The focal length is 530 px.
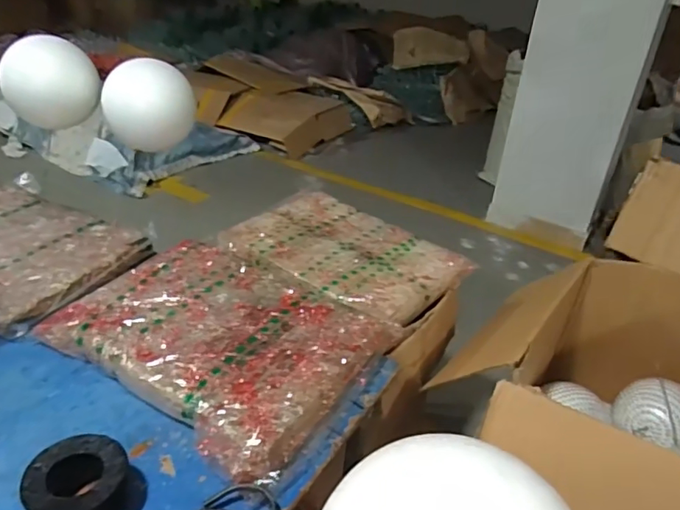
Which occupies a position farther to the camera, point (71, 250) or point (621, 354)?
point (621, 354)

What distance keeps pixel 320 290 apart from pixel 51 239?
24.58 inches

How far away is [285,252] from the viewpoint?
126.2cm

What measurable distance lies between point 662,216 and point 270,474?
1165mm

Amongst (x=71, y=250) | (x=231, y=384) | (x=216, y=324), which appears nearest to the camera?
(x=231, y=384)

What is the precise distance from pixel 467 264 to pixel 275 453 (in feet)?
2.289

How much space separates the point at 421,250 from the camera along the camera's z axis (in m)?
1.304

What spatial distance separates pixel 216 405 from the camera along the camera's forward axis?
79.8 cm

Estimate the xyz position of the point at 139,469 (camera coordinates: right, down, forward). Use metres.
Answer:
(-0.281, 0.301, 0.749)

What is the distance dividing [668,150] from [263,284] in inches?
65.94

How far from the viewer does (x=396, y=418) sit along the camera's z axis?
1157mm

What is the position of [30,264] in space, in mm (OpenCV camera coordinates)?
(-648, 19, 1120)

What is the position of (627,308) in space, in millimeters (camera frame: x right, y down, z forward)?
(798, 148, 1462)

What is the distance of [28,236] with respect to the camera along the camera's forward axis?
3.982 ft

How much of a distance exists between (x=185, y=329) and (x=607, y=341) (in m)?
1.201

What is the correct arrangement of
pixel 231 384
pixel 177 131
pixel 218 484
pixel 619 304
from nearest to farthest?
1. pixel 218 484
2. pixel 231 384
3. pixel 177 131
4. pixel 619 304

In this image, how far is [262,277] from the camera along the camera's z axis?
1.091 meters

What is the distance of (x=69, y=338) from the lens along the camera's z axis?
94.6cm

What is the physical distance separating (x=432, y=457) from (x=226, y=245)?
1031 millimetres

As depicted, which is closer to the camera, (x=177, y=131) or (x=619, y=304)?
(x=177, y=131)

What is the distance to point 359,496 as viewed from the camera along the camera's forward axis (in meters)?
0.367

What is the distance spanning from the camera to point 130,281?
3.439 feet

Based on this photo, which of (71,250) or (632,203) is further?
(632,203)
